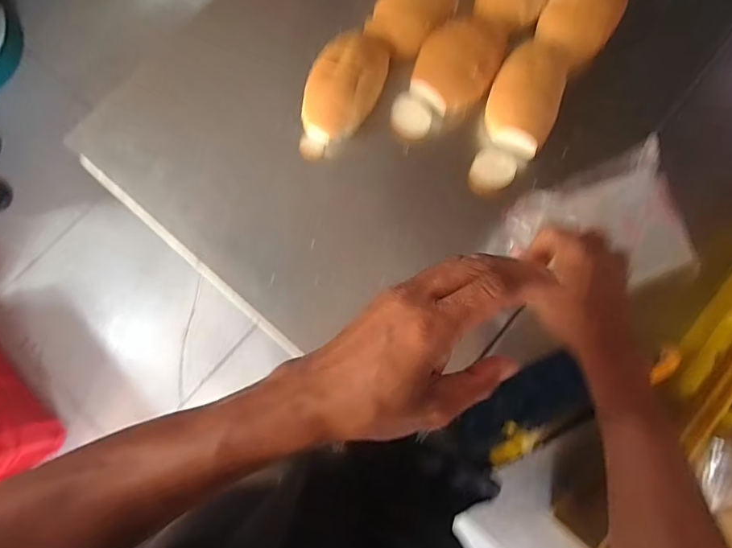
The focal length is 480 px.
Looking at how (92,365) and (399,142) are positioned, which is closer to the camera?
(399,142)

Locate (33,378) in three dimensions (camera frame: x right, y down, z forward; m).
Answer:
(-0.907, 0.281, 1.364)

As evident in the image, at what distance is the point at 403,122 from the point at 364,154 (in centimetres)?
6.7

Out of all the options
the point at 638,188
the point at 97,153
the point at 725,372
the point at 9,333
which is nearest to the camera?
the point at 725,372

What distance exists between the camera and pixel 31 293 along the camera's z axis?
137.8 cm

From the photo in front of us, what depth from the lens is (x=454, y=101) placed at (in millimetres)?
616

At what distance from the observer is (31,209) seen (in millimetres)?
1384

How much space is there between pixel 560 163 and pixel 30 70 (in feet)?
5.148

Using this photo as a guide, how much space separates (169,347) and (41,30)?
1.041m

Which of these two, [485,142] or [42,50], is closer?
[485,142]

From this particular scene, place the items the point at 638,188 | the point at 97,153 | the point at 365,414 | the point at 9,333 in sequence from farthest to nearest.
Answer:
the point at 9,333 → the point at 97,153 → the point at 638,188 → the point at 365,414

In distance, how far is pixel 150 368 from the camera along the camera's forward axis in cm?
138.8

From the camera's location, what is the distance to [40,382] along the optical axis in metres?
1.380

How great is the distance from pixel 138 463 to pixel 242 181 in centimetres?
42.5

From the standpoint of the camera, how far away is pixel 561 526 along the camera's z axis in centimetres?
54.4

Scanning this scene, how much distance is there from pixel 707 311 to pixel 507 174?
29.0 cm

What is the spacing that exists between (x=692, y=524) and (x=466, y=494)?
243mm

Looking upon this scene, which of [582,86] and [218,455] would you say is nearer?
[218,455]

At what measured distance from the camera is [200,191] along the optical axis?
63.7cm

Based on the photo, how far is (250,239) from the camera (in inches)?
24.58

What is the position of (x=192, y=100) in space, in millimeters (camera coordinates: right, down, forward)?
(-233, -235, 639)

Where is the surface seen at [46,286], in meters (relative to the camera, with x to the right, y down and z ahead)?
(-0.894, 0.032, 1.380)

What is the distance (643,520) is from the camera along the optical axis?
330 millimetres
